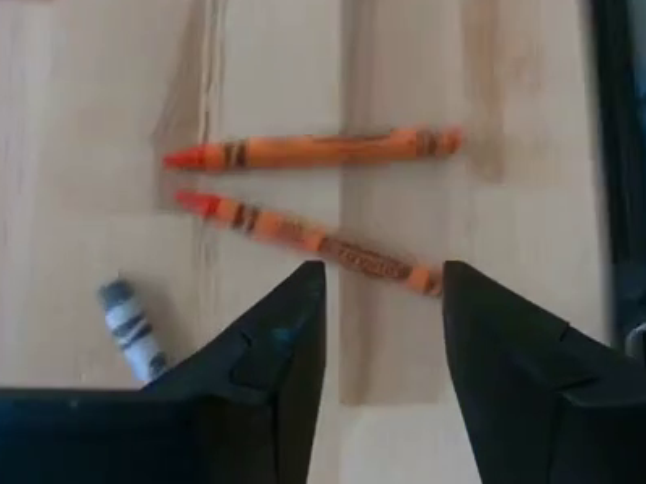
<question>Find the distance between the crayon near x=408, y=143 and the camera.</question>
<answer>About 16.9 centimetres.</answer>
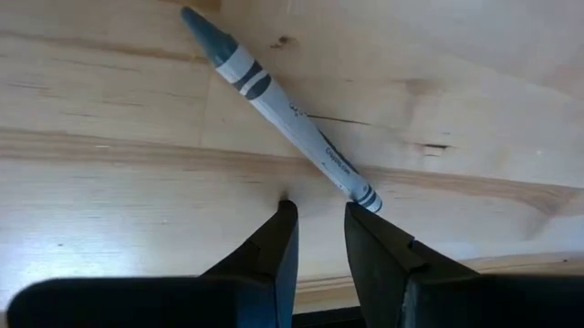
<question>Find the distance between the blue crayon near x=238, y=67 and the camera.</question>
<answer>About 7.0 centimetres.</answer>
